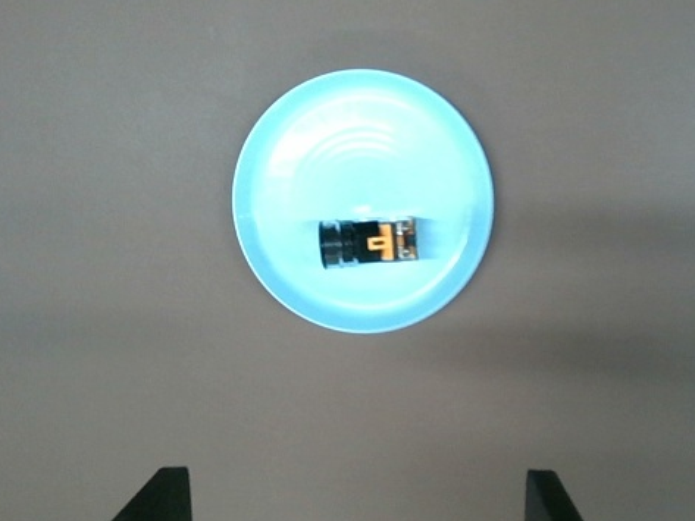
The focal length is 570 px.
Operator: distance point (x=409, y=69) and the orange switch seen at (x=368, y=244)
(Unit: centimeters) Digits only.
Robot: 12.8
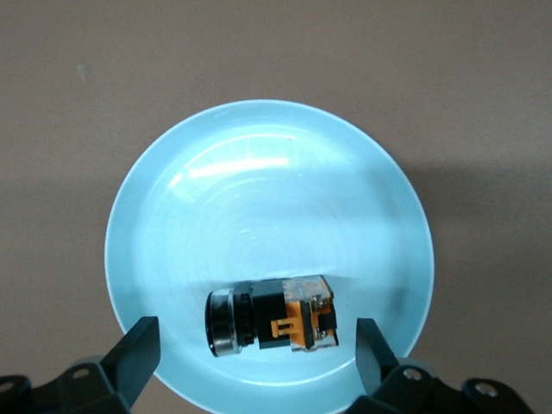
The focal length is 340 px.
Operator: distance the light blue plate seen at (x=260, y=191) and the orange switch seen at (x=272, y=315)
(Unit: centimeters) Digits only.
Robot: 6.9
